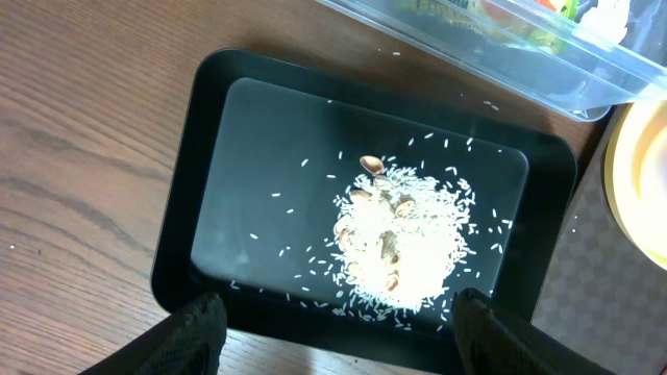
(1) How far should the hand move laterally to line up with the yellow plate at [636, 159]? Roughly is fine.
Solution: 24 centimeters to the right
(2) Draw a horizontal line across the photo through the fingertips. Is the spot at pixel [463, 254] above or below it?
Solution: above
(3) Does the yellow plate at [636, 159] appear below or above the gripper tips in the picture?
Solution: above
